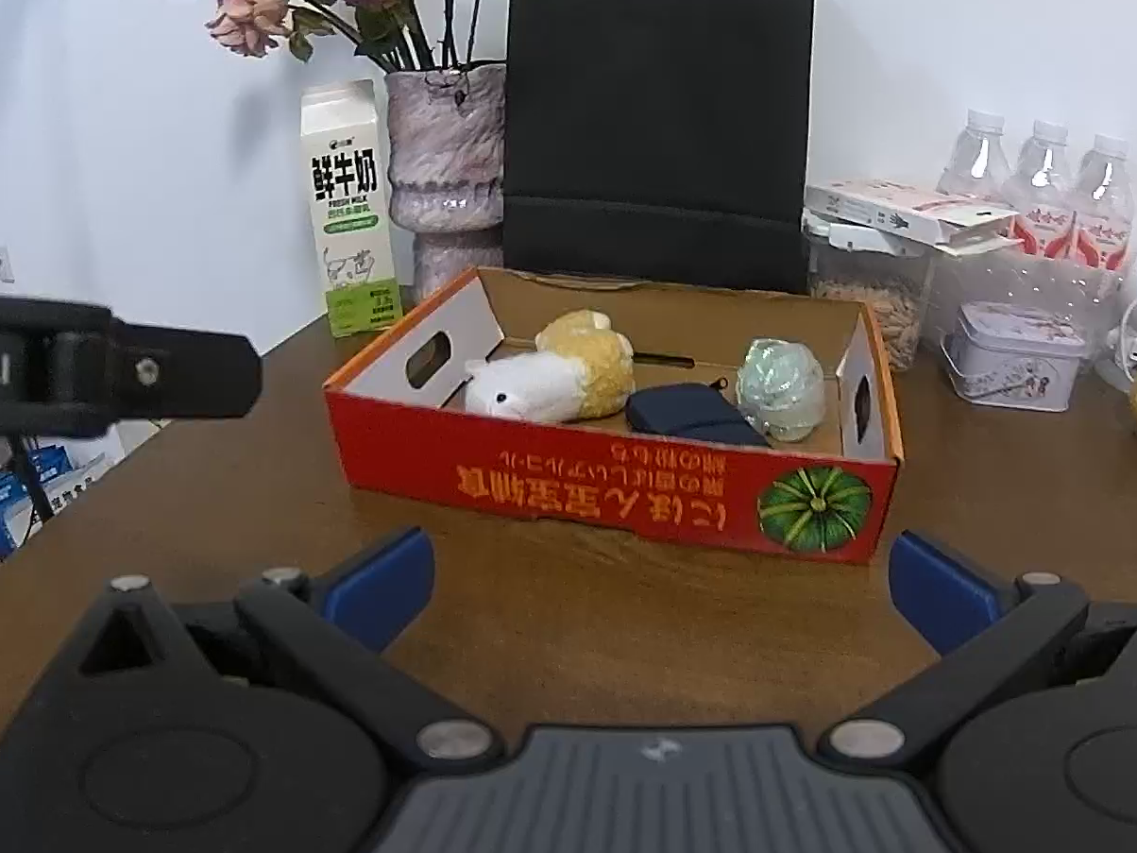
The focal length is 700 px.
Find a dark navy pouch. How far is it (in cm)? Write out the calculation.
Pixel: (689, 413)
Opposite edges: (626, 403), (745, 417)
Span in pixels = sqrt((745 - 626)^2 + (417 - 403)^2) = 120 px
Physical span ≈ 8.0 cm
Distance = focal length * physical span / span in pixels = 700 * 8.0 / 120 = 46.7 cm
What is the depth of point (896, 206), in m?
0.504
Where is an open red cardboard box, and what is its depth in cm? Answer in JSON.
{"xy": [567, 471], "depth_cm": 37.2}
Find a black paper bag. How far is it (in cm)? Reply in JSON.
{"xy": [656, 120], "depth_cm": 52.7}
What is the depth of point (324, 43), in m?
0.671
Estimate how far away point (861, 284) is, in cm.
55.9
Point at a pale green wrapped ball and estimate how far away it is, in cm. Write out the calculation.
Pixel: (779, 384)
Opposite edges: (734, 390), (826, 390)
Span in pixels = 826 - 734 = 92 px
Physical span ≈ 6.3 cm
Distance = focal length * physical span / span in pixels = 700 * 6.3 / 92 = 47.9 cm
